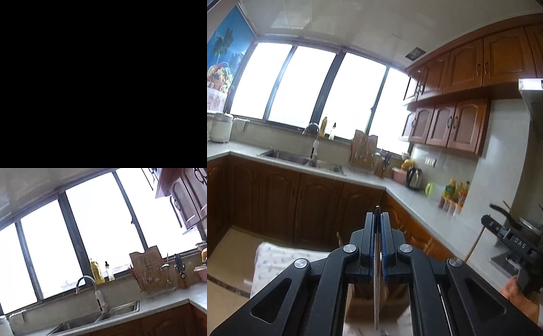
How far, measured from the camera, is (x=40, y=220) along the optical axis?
222.0cm

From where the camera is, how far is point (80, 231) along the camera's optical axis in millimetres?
2143

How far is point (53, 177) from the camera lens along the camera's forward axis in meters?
1.93

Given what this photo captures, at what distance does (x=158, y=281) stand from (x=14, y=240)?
1784mm

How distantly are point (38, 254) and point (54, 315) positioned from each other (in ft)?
2.49

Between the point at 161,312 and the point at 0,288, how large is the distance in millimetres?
2050

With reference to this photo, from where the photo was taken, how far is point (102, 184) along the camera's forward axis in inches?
85.33

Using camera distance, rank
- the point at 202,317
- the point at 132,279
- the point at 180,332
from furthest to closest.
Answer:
the point at 132,279
the point at 180,332
the point at 202,317

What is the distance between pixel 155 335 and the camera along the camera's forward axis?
1.12 metres

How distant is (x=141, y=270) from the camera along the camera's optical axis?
1690mm

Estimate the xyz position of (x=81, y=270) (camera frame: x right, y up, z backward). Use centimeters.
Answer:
(-23.8, -20.5, -206.7)

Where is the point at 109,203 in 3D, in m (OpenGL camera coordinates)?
(0.077, 0.574, -2.138)

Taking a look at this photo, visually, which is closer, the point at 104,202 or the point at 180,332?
the point at 180,332

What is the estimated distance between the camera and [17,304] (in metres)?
2.14

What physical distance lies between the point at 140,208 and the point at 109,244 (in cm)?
54.7

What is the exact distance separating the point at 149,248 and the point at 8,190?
1544 mm

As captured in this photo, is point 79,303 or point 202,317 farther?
point 79,303

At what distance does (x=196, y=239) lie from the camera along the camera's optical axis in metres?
1.98

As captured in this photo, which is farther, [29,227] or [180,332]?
[29,227]

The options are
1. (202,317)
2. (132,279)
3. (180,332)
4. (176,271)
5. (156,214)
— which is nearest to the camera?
(202,317)

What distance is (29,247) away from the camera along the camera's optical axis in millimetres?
2204

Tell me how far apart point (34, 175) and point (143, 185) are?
120.4 centimetres

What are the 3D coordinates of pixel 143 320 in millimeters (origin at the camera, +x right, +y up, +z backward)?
(267, -441, -1147)
